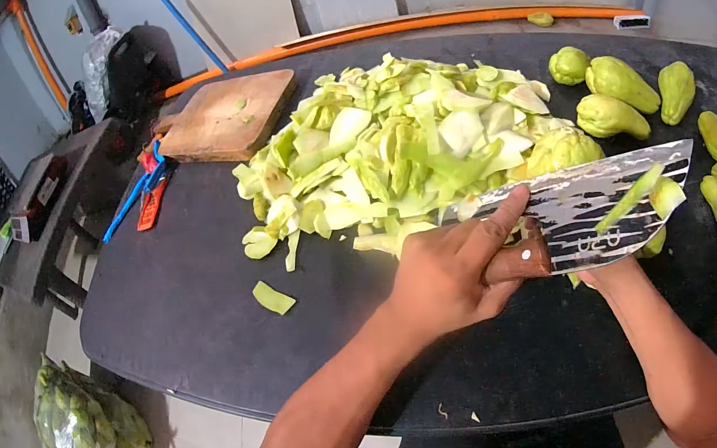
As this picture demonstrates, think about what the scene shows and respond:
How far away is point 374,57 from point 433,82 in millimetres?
294

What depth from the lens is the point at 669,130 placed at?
0.405m

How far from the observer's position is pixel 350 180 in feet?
1.534

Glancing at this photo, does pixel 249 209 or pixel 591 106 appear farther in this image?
pixel 249 209

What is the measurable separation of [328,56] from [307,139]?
37.0cm

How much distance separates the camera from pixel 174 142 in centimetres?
68.5

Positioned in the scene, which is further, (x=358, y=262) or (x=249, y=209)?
(x=249, y=209)

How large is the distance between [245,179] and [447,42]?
52.6 centimetres

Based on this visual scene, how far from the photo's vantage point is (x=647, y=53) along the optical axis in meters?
0.513

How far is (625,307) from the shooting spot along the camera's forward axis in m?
0.254

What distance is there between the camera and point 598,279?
0.275 metres

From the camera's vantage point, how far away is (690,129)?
0.392m

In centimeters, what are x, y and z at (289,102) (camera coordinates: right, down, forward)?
(-15.1, -24.2, 69.2)

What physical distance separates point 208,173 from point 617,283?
0.671 m

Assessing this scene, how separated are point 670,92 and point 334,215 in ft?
1.950

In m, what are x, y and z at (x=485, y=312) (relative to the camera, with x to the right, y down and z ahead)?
(0.096, 0.070, 0.257)

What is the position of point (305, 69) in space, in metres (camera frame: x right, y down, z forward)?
(-0.141, -0.352, 0.768)

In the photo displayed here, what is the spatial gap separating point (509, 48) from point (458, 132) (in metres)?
0.382

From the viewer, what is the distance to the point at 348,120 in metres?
0.538

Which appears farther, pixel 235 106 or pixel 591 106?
pixel 235 106

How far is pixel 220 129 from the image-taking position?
65.7cm
